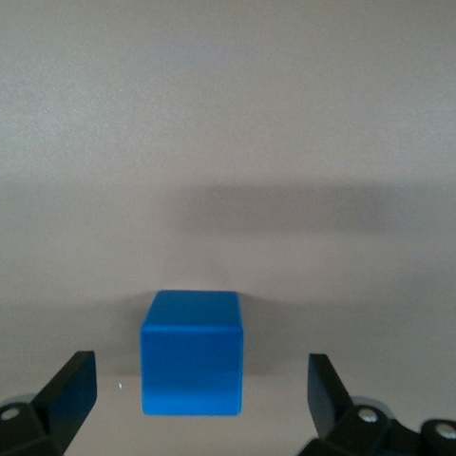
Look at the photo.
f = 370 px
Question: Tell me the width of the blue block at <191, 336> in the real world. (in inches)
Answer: 1.9 inches

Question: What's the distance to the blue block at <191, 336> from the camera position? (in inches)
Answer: 6.9 inches

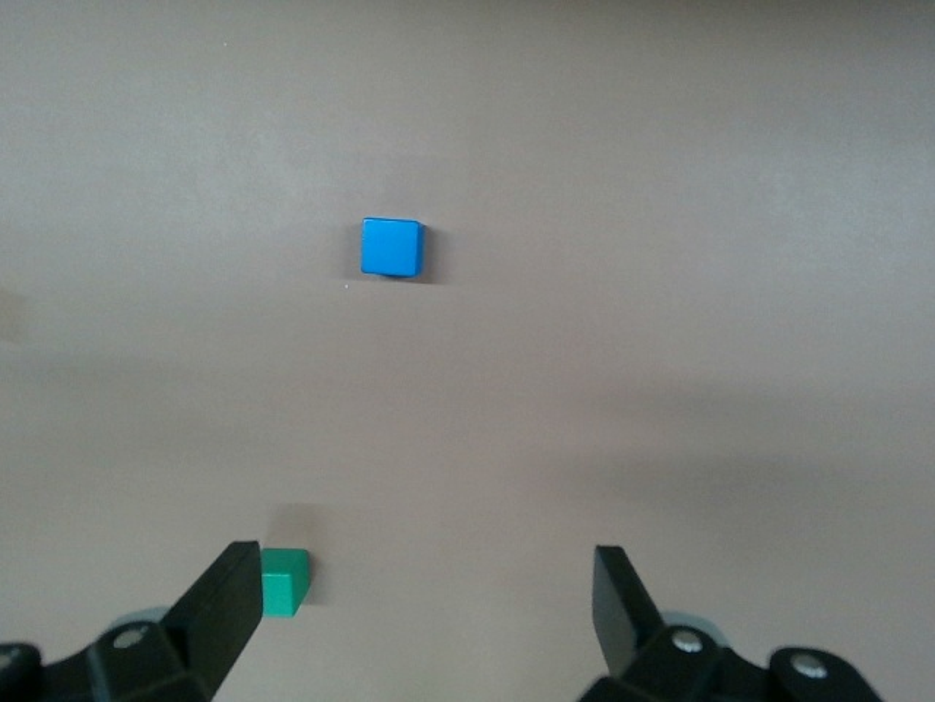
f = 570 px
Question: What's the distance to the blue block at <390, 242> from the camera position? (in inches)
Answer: 19.9 inches

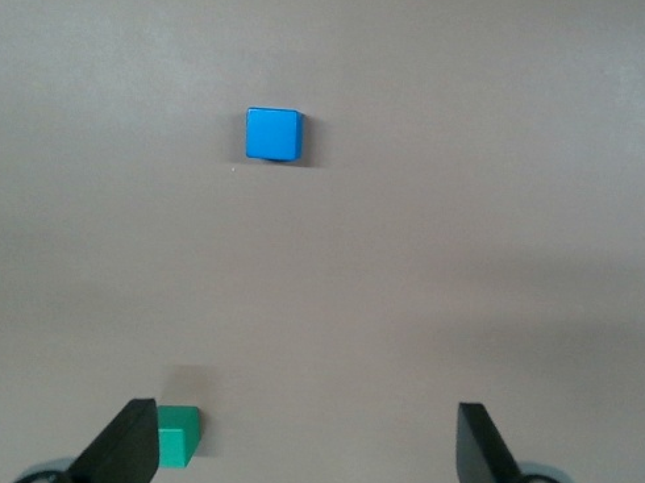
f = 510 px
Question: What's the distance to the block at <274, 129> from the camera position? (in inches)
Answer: 19.8 inches

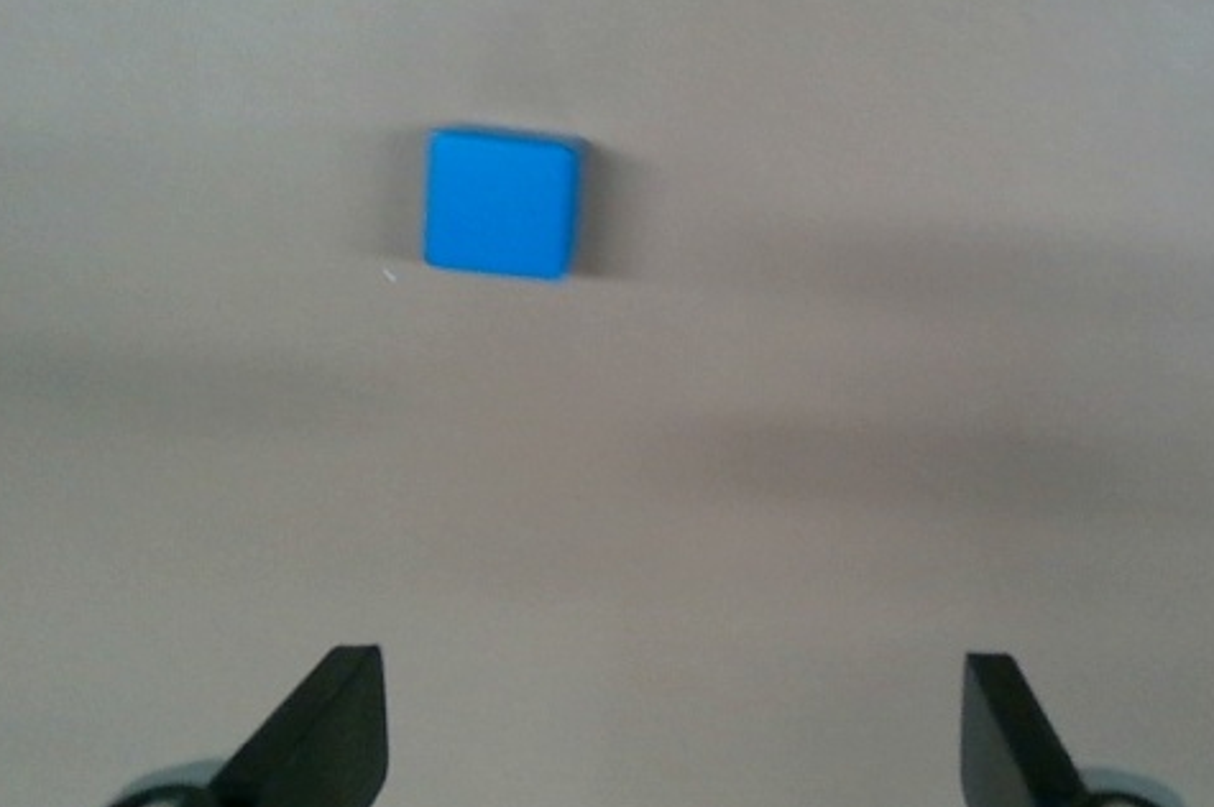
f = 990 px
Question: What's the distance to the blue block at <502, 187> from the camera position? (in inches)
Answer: 13.7 inches

